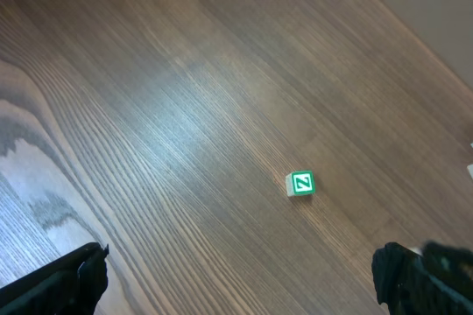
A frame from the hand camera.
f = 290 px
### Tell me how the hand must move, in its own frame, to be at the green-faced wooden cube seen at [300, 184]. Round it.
0.07 metres to the right, 0.13 metres down, 0.26 metres forward

